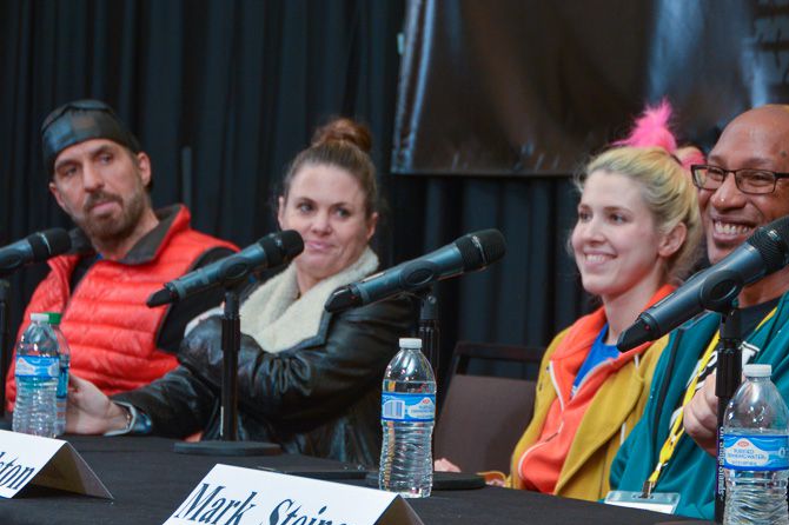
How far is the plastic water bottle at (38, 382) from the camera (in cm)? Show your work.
Opposite edges: (36, 312), (35, 435)
Physical size across the view ~ 17.3 cm
Size in pixels = sqrt((36 - 35)**2 + (435 - 312)**2) = 123 px
Focal length ~ 5600 px
Distance = focal length * physical size / size in pixels = 5600 * 17.3 / 123 = 787.6 cm
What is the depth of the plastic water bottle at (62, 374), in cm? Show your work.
Opposite edges: (56, 312), (64, 433)
Physical size across the view ~ 17.2 cm
Size in pixels = sqrt((64 - 56)**2 + (433 - 312)**2) = 121 px
Distance = focal length * physical size / size in pixels = 5600 * 17.2 / 121 = 796.0 cm
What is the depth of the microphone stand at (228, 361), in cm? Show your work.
Opposite edges: (227, 291), (265, 455)
Physical size across the view ~ 23.3 cm
Size in pixels = sqrt((265 - 227)**2 + (455 - 291)**2) = 168 px
Distance = focal length * physical size / size in pixels = 5600 * 23.3 / 168 = 776.7 cm
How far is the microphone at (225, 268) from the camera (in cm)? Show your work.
Opposite edges: (150, 306), (300, 235)
Physical size across the view ~ 23.0 cm
Size in pixels = sqrt((300 - 150)**2 + (306 - 235)**2) = 166 px
Distance = focal length * physical size / size in pixels = 5600 * 23.0 / 166 = 775.9 cm
